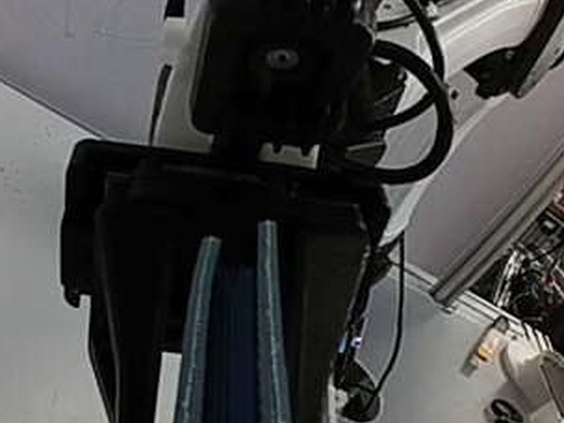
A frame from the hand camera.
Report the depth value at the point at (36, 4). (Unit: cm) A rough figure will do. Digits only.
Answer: 72
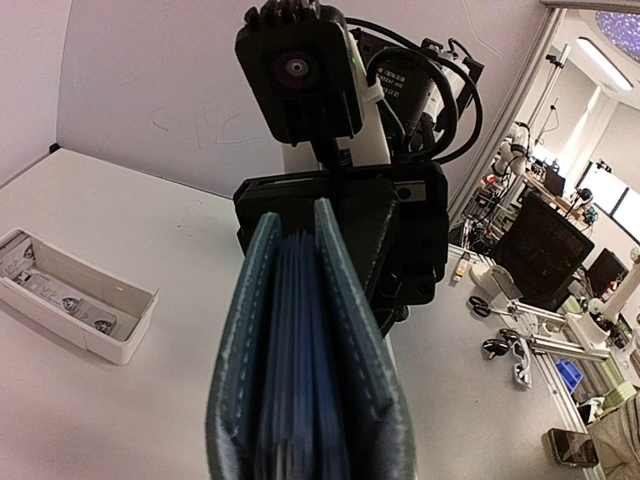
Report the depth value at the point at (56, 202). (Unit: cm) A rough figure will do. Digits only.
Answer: 54
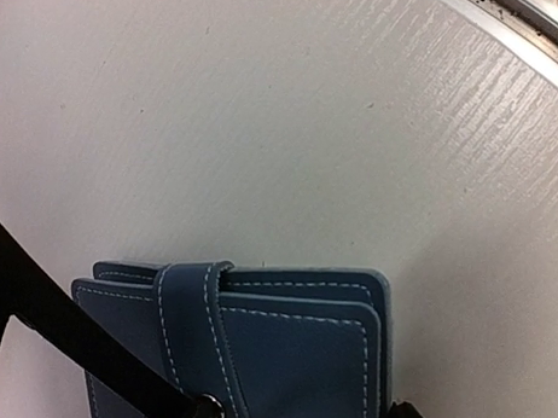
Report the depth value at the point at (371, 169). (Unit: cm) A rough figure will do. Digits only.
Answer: 10
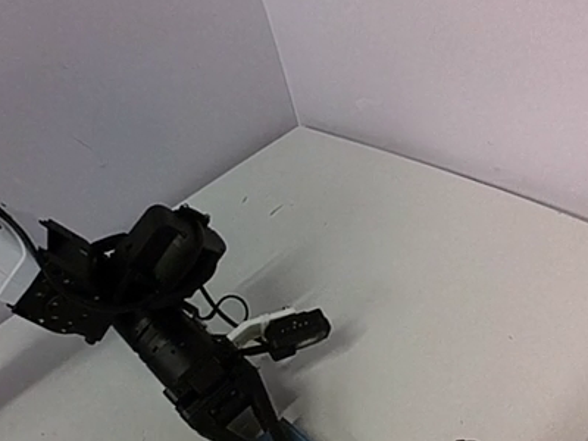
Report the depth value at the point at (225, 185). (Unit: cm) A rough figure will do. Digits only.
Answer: 77
